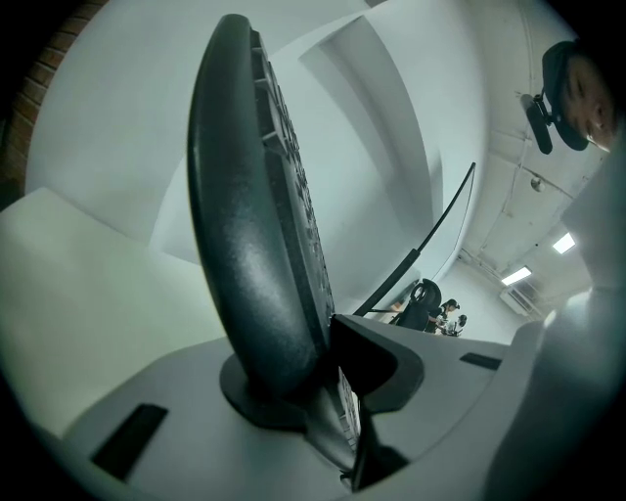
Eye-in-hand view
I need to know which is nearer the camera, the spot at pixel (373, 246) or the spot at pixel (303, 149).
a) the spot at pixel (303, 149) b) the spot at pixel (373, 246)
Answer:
a) the spot at pixel (303, 149)
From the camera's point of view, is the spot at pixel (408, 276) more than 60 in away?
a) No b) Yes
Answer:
a) No
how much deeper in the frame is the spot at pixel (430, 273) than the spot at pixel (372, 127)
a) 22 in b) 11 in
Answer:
a) 22 in
